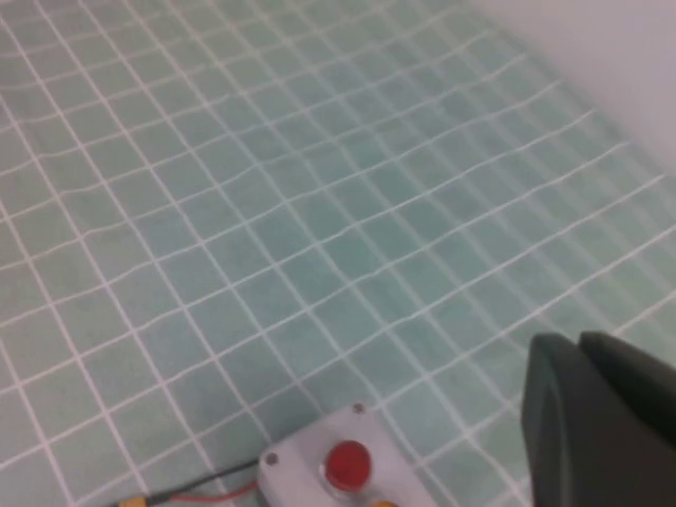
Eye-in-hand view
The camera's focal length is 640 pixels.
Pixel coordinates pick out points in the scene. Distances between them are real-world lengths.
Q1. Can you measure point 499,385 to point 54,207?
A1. Around 0.364 metres, point to point.

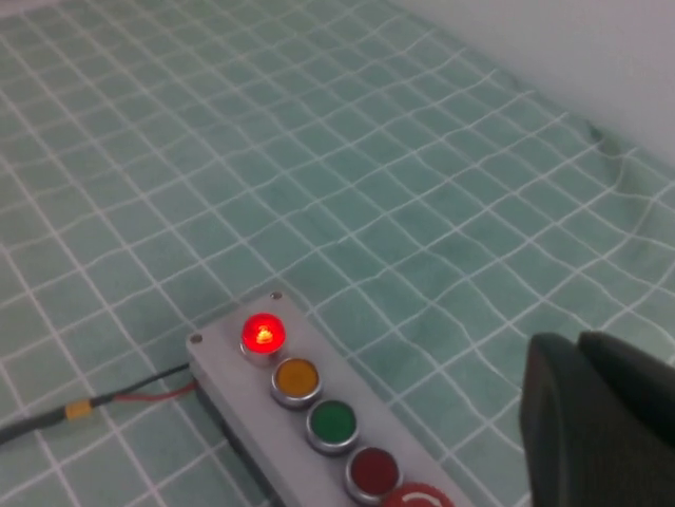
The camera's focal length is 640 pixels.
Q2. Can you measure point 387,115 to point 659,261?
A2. Around 0.286 metres, point to point.

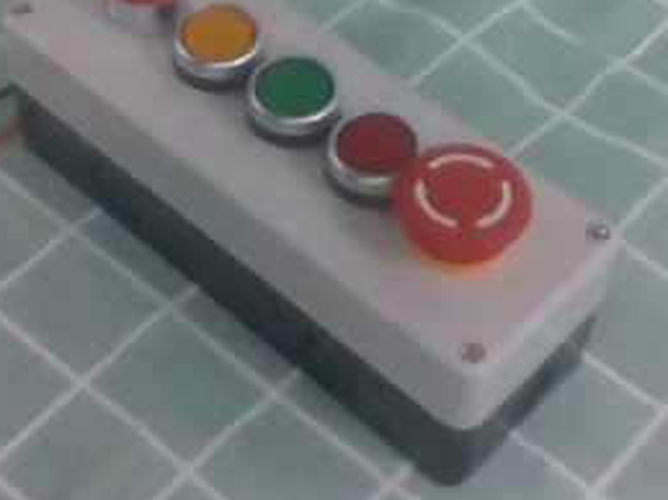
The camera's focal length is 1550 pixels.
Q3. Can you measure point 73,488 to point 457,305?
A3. Around 0.131 metres, point to point.

